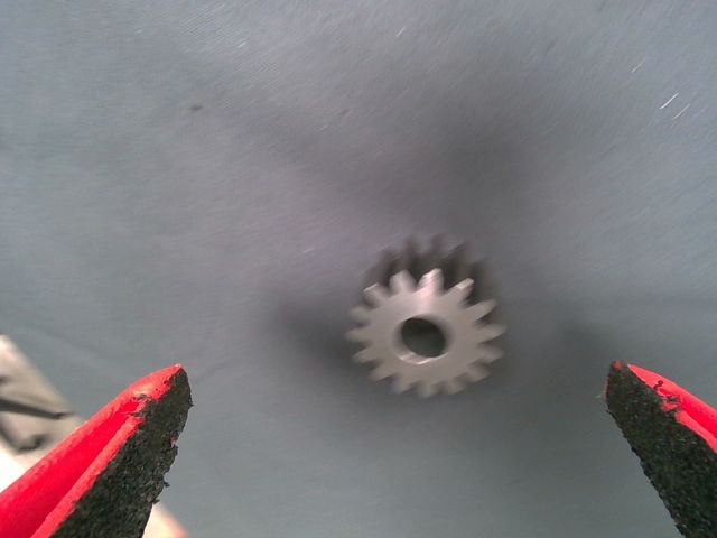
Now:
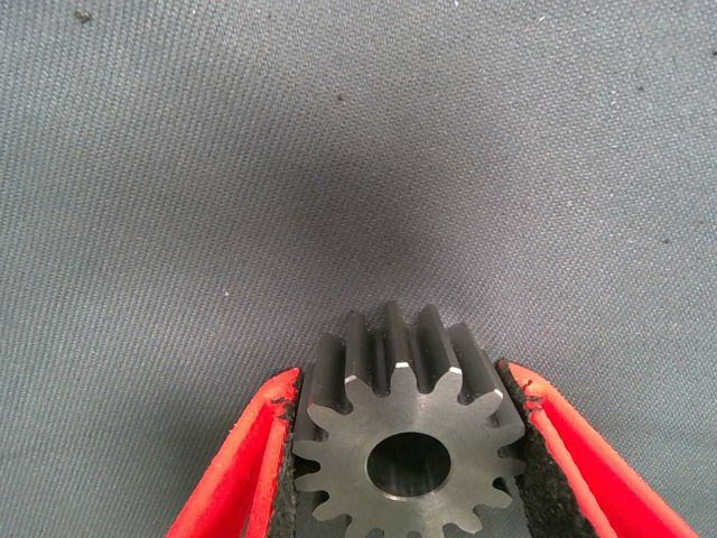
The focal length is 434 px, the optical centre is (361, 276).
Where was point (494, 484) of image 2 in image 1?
[484, 345]
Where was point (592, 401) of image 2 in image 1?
[584, 286]
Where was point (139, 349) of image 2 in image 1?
[262, 293]
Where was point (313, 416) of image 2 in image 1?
[355, 312]
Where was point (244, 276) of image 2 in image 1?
[311, 235]
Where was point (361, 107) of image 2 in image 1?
[354, 111]
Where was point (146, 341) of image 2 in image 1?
[265, 287]
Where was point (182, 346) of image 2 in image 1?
[286, 287]
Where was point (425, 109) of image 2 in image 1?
[395, 101]
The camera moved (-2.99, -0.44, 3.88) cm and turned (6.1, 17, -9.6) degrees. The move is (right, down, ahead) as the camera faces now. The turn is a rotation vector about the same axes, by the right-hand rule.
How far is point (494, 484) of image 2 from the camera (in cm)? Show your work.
Match in image 1: (484, 345)
Lens distortion: small
Without the rotation = (484, 345) rotated by (-6.1, -17, 9.6) degrees = (337, 399)
Parallax in x = 337 - 494 = -157 px
Pixels from centre = 337 - 361 = -24 px
Depth = (focal length * move right - pixels from centre * move ahead) / parallax = (434 * (-2.99) - (-24) * 3.88) / (-157) = (-1297.66 - (-93.12)) / (-157) = -1204.54 / (-157) = 7.7 cm
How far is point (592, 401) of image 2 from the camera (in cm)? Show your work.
Match in image 1: (584, 286)
Lens distortion: small
Without the rotation = (584, 286) rotated by (-6.1, -17, 9.6) degrees = (433, 353)
Parallax in x = 433 - 592 = -159 px
Pixels from centre = 433 - 361 = 72 px
Depth = (focal length * move right - pixels from centre * move ahead) / parallax = (434 * (-2.99) - 72 * 3.88) / (-159) = (-1297.66 - 279.36) / (-159) = -1577.02 / (-159) = 9.9 cm
